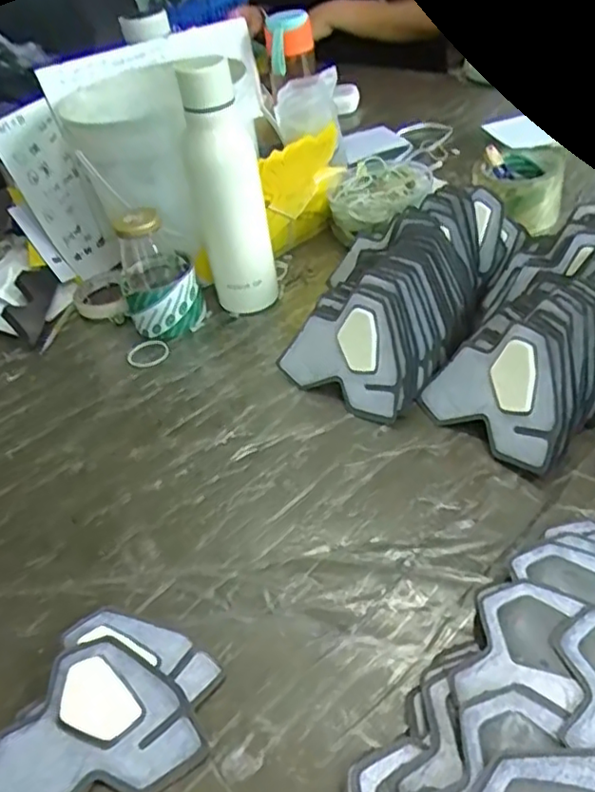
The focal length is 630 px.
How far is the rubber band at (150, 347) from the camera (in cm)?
66.2
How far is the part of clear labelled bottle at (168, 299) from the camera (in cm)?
68.4
